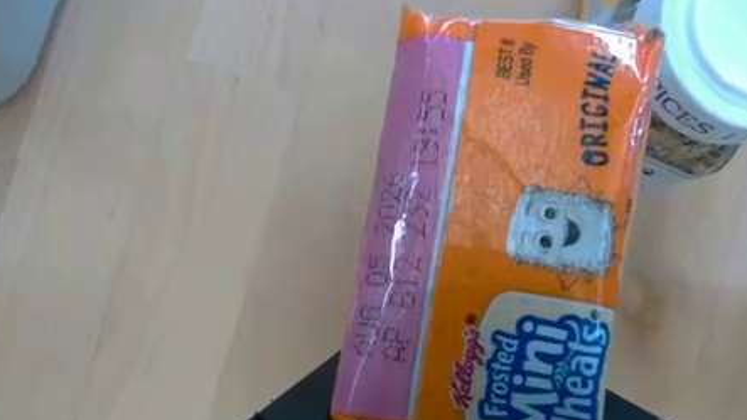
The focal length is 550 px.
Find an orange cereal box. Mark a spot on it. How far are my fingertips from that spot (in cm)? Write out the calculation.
Where the fingertips would meet: pixel (436, 374), depth: about 11.0 cm
Orange cereal box: pixel (469, 392), depth: about 7.2 cm
Ahead = object depth - fingertip depth = 7.2 - 11.0 = -3.8 cm
Right of the fingertips: about 0.1 cm
Down from the fingertips: about -0.4 cm
Straight-line distance = sqrt(ahead^2 + right^2 + down^2) = sqrt((-3.8)^2 + 0.1^2 + (-0.4)^2) = 3.8 cm
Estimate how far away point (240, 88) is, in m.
0.209
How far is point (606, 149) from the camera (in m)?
0.074
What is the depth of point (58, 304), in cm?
20.2
